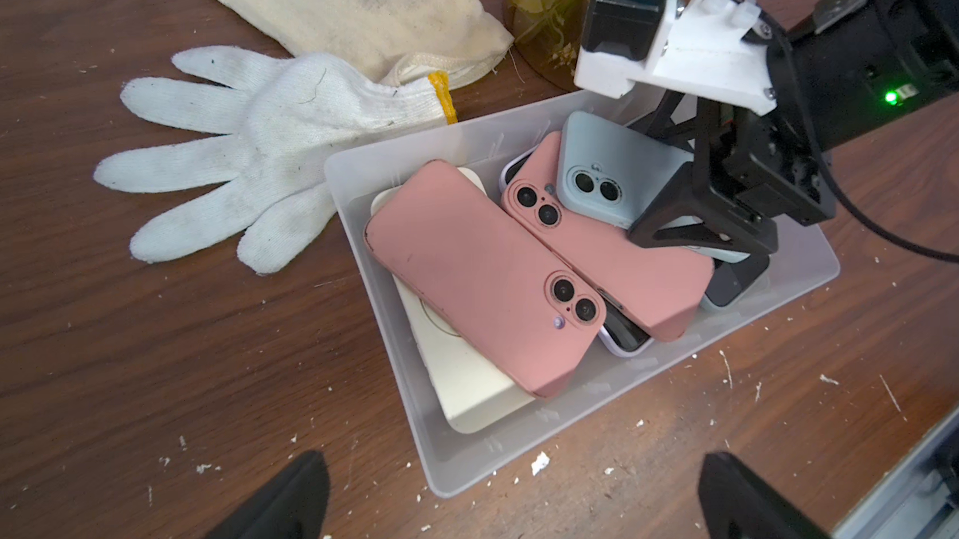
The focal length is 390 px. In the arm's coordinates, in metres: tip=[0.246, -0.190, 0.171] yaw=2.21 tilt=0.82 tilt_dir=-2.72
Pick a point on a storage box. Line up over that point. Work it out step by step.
Storage box: pixel (480, 143)
Where the gripper would land: (453, 402)
Error right in the picture ≈ 0.010 m
Error up in the picture ≈ 0.154 m
Picture right, in the arm's axes = (cos(yaw), sin(yaw)) = (cos(2.21), sin(2.21)) = (-0.597, 0.803)
Picture up, in the arm's axes = (-sin(yaw), cos(yaw)) = (-0.803, -0.597)
Move = error right × picture right + error up × picture up = 0.010 × (-0.597, 0.803) + 0.154 × (-0.803, -0.597) = (-0.130, -0.084) m
Goal = tip + move = (0.246, -0.190) + (-0.130, -0.084) = (0.116, -0.274) m
Length of the move = √((-0.130)² + (-0.084)²) = 0.155 m
Already lined up (within 0.02 m)? 0.155 ≥ 0.02, so no
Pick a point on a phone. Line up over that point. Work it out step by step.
Phone: pixel (514, 301)
Where the gripper would land: (453, 402)
Error right in the picture ≈ 0.034 m
Error up in the picture ≈ 0.054 m
Picture right, in the arm's axes = (cos(yaw), sin(yaw)) = (cos(2.21), sin(2.21)) = (-0.597, 0.803)
Picture up, in the arm's axes = (-sin(yaw), cos(yaw)) = (-0.803, -0.597)
Move = error right × picture right + error up × picture up = 0.034 × (-0.597, 0.803) + 0.054 × (-0.803, -0.597) = (-0.064, -0.005) m
Goal = tip + move = (0.246, -0.190) + (-0.064, -0.005) = (0.182, -0.195) m
Length of the move = √((-0.064)² + (-0.005)²) = 0.064 m
Already lined up (within 0.02 m)? 0.064 ≥ 0.02, so no
